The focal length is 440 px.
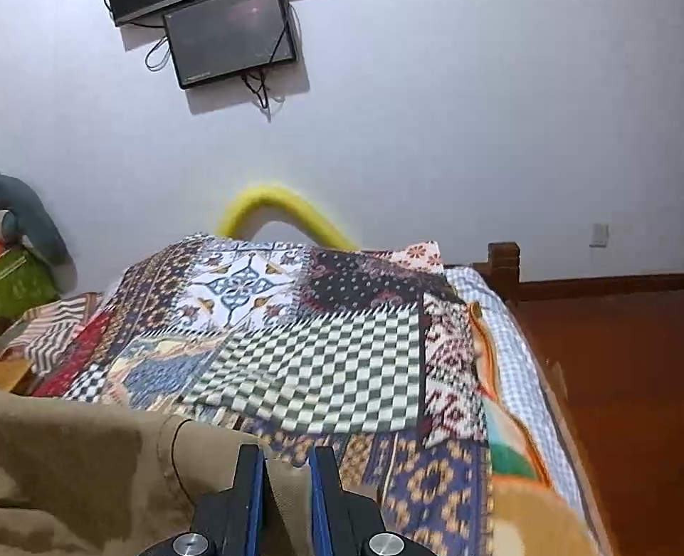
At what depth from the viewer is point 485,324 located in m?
0.597

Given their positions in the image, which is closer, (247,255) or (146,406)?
(146,406)

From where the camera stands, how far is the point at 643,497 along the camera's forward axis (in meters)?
0.825

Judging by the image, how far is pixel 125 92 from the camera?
1353mm

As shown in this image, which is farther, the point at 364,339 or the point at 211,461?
the point at 364,339

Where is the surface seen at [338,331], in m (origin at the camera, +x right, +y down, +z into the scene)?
(-0.005, 0.069, 0.571)

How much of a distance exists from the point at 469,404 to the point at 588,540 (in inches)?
7.02

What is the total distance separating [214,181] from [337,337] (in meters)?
1.120

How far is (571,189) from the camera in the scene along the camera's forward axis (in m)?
1.468

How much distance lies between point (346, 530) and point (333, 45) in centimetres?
146.6

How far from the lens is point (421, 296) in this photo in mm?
590

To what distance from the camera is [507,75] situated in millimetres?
1309

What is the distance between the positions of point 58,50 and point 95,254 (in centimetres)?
87.7

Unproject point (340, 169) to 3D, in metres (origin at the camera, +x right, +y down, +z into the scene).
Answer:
(0.002, -0.371, 1.481)

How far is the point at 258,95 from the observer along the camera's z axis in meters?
1.372

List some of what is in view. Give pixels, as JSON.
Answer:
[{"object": "pants", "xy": [59, 480]}]

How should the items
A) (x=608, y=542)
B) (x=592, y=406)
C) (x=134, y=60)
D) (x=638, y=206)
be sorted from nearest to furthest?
(x=608, y=542) → (x=592, y=406) → (x=134, y=60) → (x=638, y=206)

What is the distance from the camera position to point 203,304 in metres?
0.680
